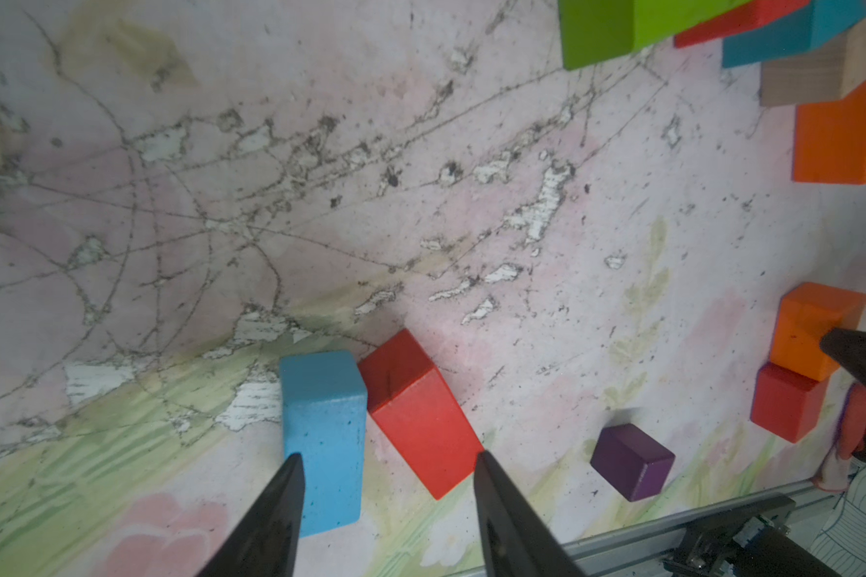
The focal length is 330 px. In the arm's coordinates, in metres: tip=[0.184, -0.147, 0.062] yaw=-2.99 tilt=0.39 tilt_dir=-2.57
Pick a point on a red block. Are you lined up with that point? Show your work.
Red block: at (414, 408)
Spot straight below the gripper: (367, 419)
Offset right in the image ≈ 0.017 m
Offset up in the image ≈ 0.000 m
Image right, in the arm's axes = (cos(yaw), sin(yaw)) = (cos(-2.99), sin(-2.99)) = (-0.989, -0.151)
Image up, in the arm's axes = (-sin(yaw), cos(yaw)) = (0.151, -0.989)
Move = offset right × image right + offset up × image up = 0.017 × (-0.989, -0.151) + 0.000 × (0.151, -0.989) = (-0.017, -0.003) m
New position = tip + move = (0.184, -0.147) + (-0.017, -0.003) = (0.167, -0.150) m
Distance to move = √((-0.017)² + (-0.003)²) = 0.017 m
Lined up (within 0.02 m)? 0.017 < 0.02, so yes
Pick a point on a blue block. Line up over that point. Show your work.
Blue block: at (323, 384)
Spot straight below the gripper: (367, 419)
Offset right in the image ≈ -0.013 m
Offset up in the image ≈ 0.012 m
Image right, in the arm's axes = (cos(yaw), sin(yaw)) = (cos(-2.99), sin(-2.99)) = (-0.989, -0.151)
Image up, in the arm's axes = (-sin(yaw), cos(yaw)) = (0.151, -0.989)
Move = offset right × image right + offset up × image up = -0.013 × (-0.989, -0.151) + 0.012 × (0.151, -0.989) = (0.015, -0.010) m
New position = tip + move = (0.184, -0.147) + (0.015, -0.010) = (0.199, -0.157) m
Distance to move = √(0.015² + (-0.010)²) = 0.018 m
Already lined up (within 0.02 m)? 0.018 < 0.02, so yes
